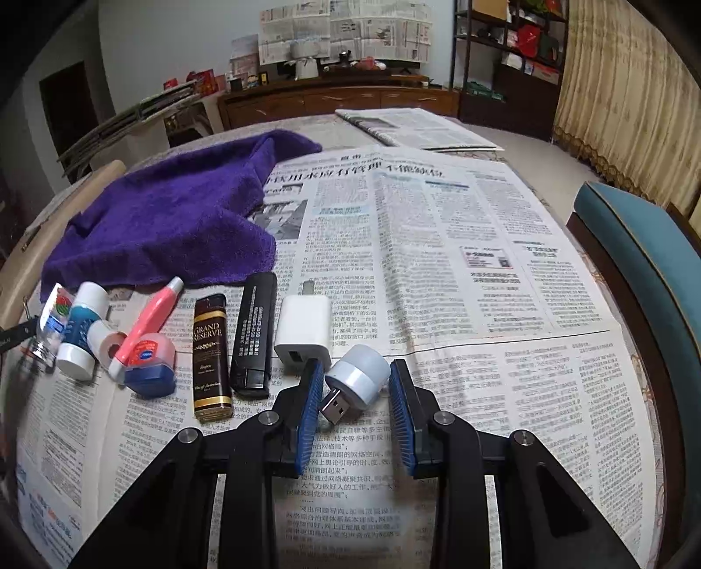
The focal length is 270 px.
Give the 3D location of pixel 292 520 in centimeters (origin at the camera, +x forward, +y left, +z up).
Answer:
(8.7, 2.8, -9.7)

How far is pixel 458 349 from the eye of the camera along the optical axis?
0.436 ft

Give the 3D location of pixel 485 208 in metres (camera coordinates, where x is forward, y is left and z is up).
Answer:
(0.220, -0.120, 0.083)

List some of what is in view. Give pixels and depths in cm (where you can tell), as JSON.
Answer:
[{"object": "small USB lamp", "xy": [357, 379], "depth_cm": 10.5}, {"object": "newspaper-covered table", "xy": [460, 263], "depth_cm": 17.5}, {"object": "teal chair", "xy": [635, 263]}, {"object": "folded newspaper", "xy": [412, 127], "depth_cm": 36.6}]

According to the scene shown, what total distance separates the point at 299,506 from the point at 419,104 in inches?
85.67

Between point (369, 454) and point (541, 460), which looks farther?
point (369, 454)

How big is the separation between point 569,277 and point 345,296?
0.18 m

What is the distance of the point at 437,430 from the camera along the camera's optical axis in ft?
0.24

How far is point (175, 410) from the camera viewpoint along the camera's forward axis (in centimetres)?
11.7

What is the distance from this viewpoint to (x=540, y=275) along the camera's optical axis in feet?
0.55

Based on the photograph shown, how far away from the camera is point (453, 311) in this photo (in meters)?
0.15

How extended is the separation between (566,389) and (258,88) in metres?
2.19

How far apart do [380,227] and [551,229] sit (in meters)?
0.17

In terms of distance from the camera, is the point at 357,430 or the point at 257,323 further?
the point at 257,323

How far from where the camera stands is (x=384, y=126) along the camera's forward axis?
0.36m

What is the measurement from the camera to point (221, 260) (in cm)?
16.8

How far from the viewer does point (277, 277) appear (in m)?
0.17

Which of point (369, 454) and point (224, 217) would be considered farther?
point (224, 217)
